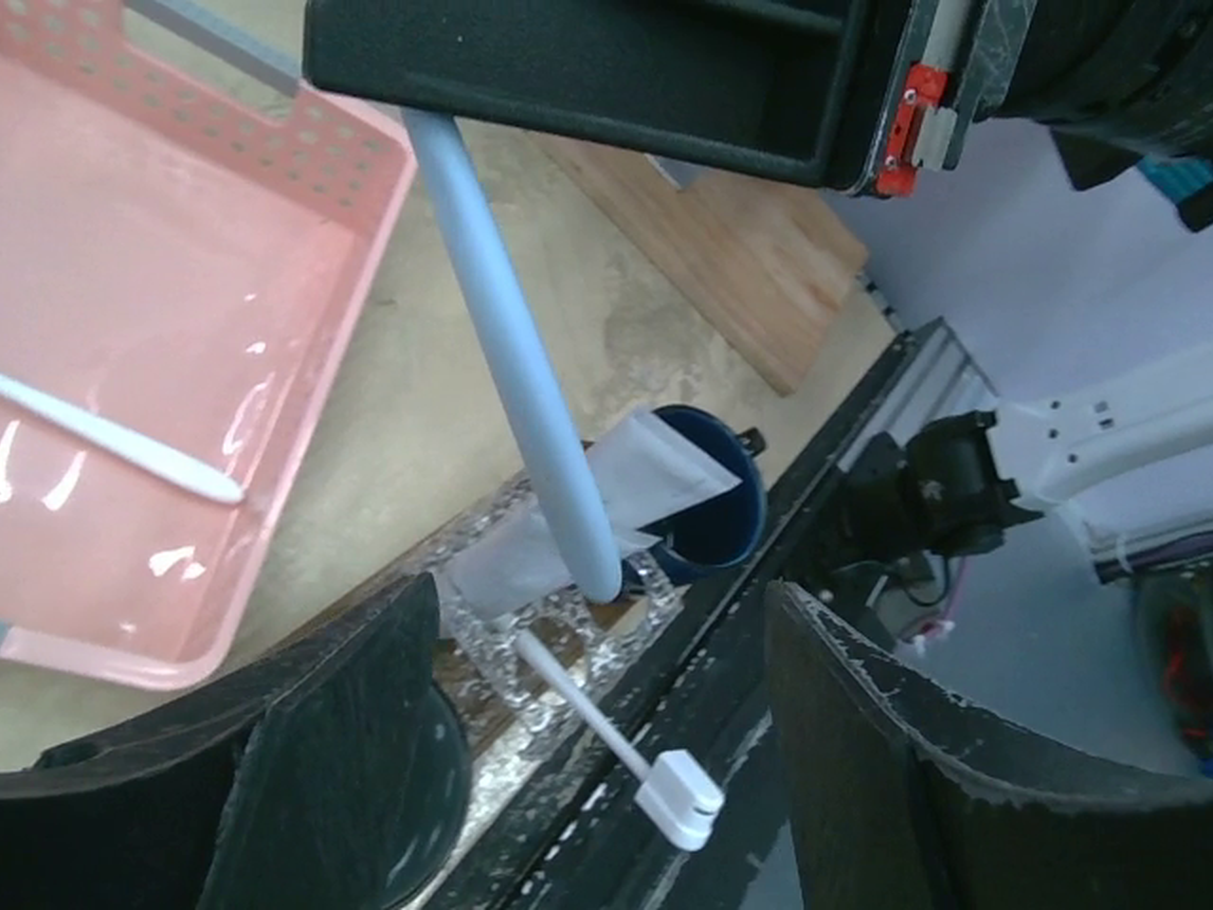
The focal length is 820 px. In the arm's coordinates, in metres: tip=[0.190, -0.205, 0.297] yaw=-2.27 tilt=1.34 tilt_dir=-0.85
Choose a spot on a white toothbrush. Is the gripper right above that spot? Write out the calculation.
White toothbrush: pixel (179, 469)
Going straight down, the gripper lands at: (276, 753)
Error right in the picture ~ -0.068 m
Error up in the picture ~ 0.118 m
Picture right, in the arm's axes = (cos(yaw), sin(yaw)) = (cos(-2.27), sin(-2.27)) = (-0.644, -0.765)
Picture up, in the arm's axes = (-sin(yaw), cos(yaw)) = (0.765, -0.644)
Move = error right * picture right + error up * picture up = -0.068 * (-0.644, -0.765) + 0.118 * (0.765, -0.644) = (0.134, -0.024) m
New position = tip + move = (0.190, -0.205) + (0.134, -0.024) = (0.324, -0.229) m
Length of the move = sqrt(0.134**2 + (-0.024)**2) = 0.136 m
Lined up (within 0.02 m)? 0.136 >= 0.02, so no
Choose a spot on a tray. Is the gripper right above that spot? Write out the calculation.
Tray: pixel (112, 232)
Going straight down, the gripper lands at: (276, 753)
Error right in the picture ~ -0.124 m
Error up in the picture ~ 0.236 m
Picture right, in the arm's axes = (cos(yaw), sin(yaw)) = (cos(-2.27), sin(-2.27)) = (-0.644, -0.765)
Picture up, in the arm's axes = (-sin(yaw), cos(yaw)) = (0.765, -0.644)
Move = error right * picture right + error up * picture up = -0.124 * (-0.644, -0.765) + 0.236 * (0.765, -0.644) = (0.260, -0.057) m
New position = tip + move = (0.190, -0.205) + (0.260, -0.057) = (0.450, -0.262) m
Length of the move = sqrt(0.260**2 + (-0.057)**2) = 0.266 m
Lined up (within 0.02 m)? 0.266 >= 0.02, so no
